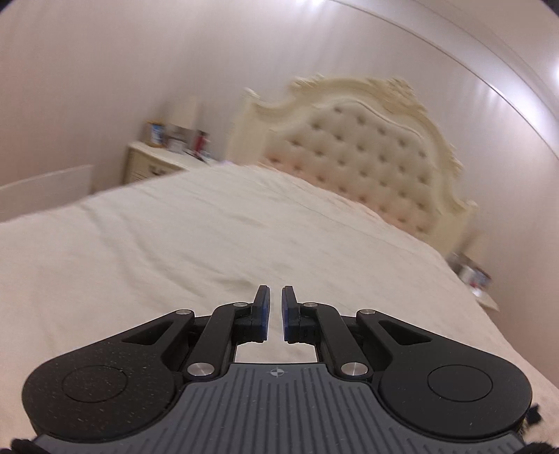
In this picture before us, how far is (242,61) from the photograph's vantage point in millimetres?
1343

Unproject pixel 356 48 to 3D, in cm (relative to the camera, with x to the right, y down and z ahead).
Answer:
(46.4, -110.4, 122.2)

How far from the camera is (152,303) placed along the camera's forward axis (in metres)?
0.363

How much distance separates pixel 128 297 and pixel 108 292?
3.4 cm

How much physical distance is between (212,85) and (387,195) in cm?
127.3

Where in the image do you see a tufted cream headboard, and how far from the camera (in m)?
(363, 153), 1.353 m

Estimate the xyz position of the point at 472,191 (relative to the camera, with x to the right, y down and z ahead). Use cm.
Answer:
(134.1, -26.4, 140.3)

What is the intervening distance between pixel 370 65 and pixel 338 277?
1.327 metres

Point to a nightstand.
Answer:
(153,161)

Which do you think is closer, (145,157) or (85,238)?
(85,238)

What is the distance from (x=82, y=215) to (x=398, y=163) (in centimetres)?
149.2

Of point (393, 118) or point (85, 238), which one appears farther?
point (393, 118)

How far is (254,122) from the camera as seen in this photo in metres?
1.400

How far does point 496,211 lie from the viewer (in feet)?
4.589

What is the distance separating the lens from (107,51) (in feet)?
2.650

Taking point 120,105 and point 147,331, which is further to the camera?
point 120,105

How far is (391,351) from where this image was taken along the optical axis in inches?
2.54

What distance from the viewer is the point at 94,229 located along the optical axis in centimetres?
43.4

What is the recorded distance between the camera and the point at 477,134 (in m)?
1.277
